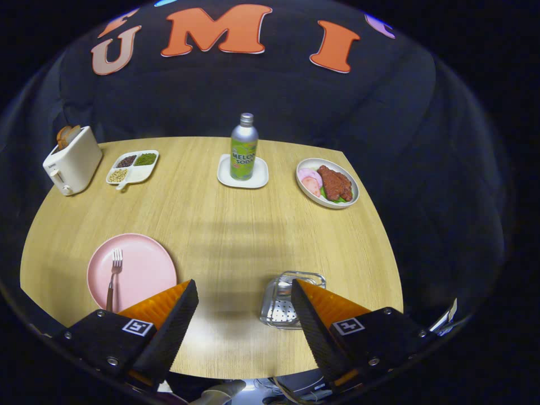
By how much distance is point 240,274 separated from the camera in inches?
12.39

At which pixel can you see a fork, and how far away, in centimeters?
(113, 277), 23.2 centimeters

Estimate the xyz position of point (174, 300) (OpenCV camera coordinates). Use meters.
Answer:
(-0.062, 0.076, 0.095)

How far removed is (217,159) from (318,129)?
447 millimetres

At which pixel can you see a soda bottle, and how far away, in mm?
(244,147), 378 mm

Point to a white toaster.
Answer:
(72,162)

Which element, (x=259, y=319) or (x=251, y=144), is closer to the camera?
(x=259, y=319)

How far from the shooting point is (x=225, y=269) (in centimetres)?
31.5

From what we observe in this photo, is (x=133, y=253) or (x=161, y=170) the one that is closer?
(x=133, y=253)

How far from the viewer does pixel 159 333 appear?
55 millimetres

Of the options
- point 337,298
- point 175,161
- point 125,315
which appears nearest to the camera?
point 125,315

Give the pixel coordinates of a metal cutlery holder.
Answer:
(283, 298)

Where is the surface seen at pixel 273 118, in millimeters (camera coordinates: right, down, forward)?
(24, -373, 647)

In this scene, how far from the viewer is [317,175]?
52.0 cm

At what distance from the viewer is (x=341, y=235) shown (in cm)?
41.7

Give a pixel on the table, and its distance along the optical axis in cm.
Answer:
(219, 225), 37.8 cm

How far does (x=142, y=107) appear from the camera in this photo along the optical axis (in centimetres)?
52.1

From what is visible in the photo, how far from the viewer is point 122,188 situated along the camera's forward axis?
386 millimetres

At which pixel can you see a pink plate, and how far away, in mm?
(145, 270), 267 mm

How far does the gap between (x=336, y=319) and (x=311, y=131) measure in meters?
0.761

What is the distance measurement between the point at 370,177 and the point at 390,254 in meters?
0.583

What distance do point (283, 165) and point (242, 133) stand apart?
0.225 meters

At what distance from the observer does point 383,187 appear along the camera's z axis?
2.614 ft
